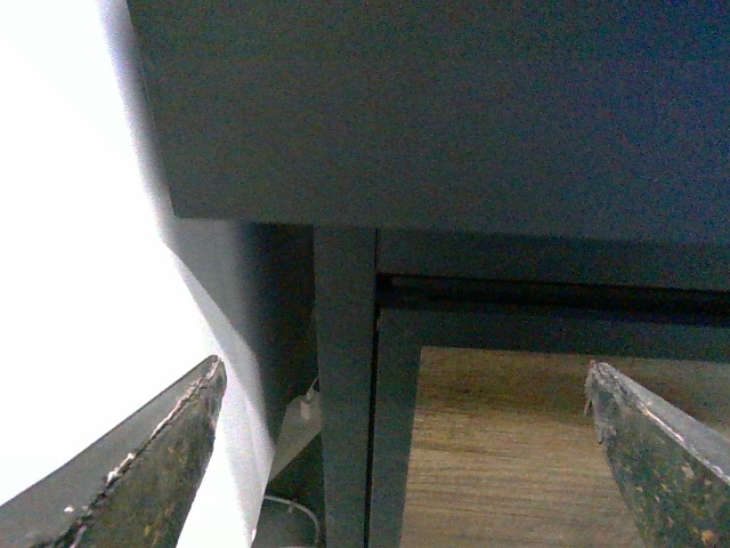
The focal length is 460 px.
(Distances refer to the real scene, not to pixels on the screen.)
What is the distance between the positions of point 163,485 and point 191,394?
0.051 feet

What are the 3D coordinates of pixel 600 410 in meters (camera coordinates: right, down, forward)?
(0.050, 0.028, 0.096)

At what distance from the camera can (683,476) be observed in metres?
0.074

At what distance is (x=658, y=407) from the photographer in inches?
3.24

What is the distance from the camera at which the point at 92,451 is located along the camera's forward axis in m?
0.069

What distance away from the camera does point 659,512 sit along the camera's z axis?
0.079m

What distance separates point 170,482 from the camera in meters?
0.079

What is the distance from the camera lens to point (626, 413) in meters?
0.086

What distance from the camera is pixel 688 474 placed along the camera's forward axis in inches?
2.88

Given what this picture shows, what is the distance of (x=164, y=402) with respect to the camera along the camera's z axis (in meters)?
0.081

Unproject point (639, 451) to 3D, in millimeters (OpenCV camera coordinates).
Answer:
(51, 32, 84)

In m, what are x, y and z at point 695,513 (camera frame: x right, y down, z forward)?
(0.053, 0.037, 0.072)

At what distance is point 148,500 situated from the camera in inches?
2.85
